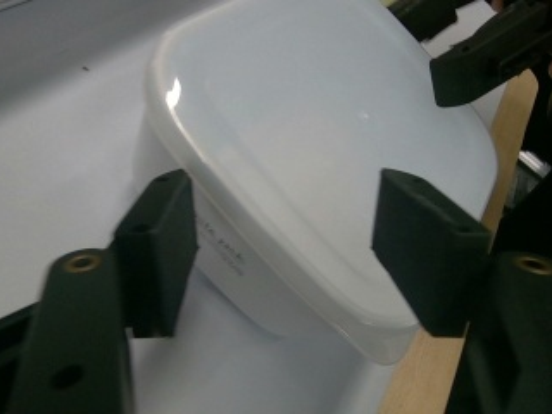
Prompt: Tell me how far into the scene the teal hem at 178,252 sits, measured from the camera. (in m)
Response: no teal hem in view

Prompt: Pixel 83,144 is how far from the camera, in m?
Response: 0.151

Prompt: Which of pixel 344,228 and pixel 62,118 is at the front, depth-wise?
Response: pixel 344,228

